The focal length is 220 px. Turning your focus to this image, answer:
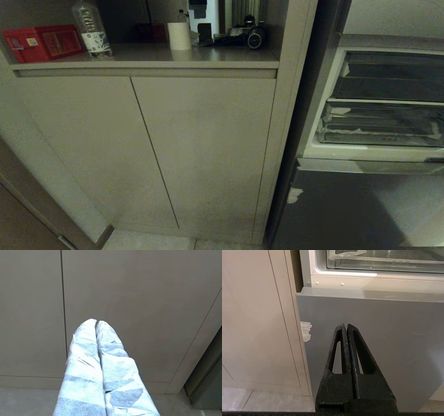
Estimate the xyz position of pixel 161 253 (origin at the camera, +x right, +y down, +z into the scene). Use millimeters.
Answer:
(123, -203, 604)

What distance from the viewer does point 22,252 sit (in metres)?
0.557

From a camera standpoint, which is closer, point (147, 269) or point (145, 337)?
point (147, 269)

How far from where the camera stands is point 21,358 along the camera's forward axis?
87.0 centimetres

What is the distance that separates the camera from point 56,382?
101.5 cm

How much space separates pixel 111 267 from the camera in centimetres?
61.8

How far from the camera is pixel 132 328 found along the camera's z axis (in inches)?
31.23

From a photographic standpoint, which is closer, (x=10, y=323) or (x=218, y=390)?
(x=10, y=323)

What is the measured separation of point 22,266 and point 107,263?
229 mm

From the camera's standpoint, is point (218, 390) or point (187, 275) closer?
point (187, 275)

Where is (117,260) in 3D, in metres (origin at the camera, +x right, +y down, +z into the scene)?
(0.015, -0.189, 0.605)

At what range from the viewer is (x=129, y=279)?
651mm

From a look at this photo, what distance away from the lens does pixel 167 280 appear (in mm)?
664

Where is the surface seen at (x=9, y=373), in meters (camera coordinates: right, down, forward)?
(-0.452, 0.183, 0.947)

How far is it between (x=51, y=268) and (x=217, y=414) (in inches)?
38.23

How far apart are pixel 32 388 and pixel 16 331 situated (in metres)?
0.395

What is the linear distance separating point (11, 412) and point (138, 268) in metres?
0.794

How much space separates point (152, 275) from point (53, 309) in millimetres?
313

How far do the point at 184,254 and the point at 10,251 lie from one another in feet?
1.452

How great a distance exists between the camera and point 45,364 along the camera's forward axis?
0.913m

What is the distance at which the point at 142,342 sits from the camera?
84.8 centimetres
